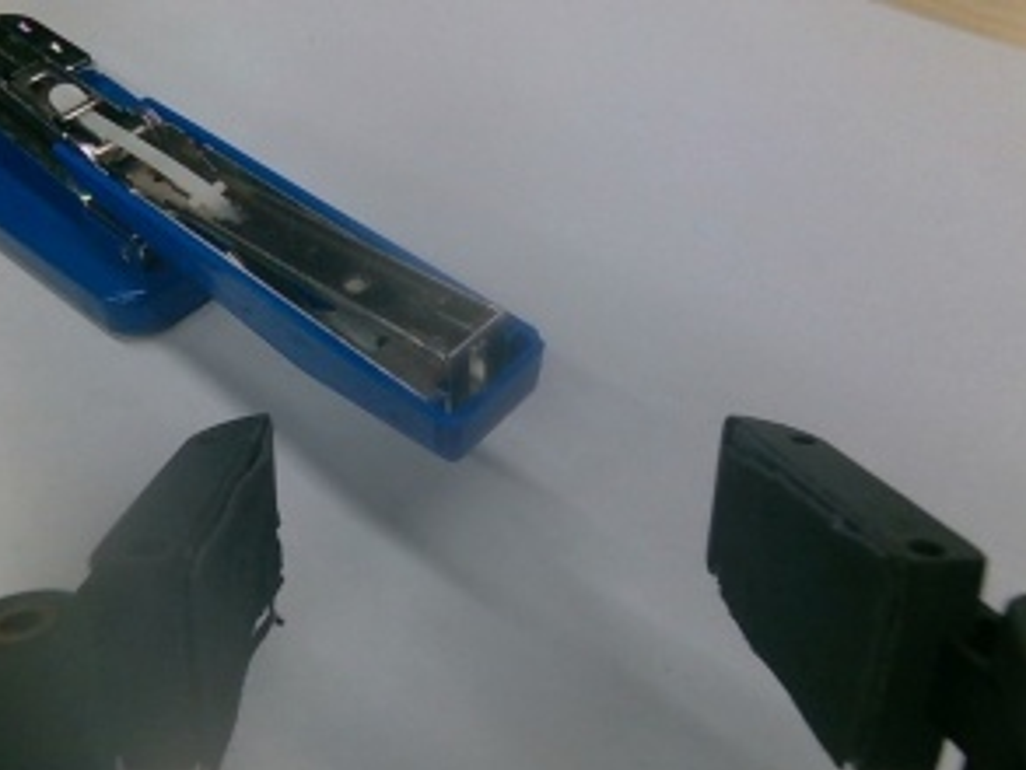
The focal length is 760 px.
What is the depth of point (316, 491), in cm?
14.7
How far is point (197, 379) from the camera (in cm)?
16.4
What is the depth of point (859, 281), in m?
0.179
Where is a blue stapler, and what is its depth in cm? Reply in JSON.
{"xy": [155, 222], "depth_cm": 14.8}
